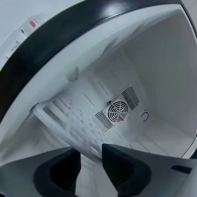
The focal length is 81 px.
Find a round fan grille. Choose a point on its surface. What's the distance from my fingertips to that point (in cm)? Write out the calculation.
Where the fingertips would meet: pixel (96, 143), depth ≈ 11.0 cm
Round fan grille: pixel (116, 113), depth ≈ 29.5 cm
Ahead = object depth - fingertip depth = 29.5 - 11.0 = 18.5 cm
Right of the fingertips ≈ 8.9 cm
Down from the fingertips ≈ -2.7 cm
Straight-line distance = √(ahead² + right² + down²) = √(18.5² + 8.9² + (-2.7)²) = 20.7 cm
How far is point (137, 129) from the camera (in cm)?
34.2
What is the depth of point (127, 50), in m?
0.213
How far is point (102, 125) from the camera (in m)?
0.306
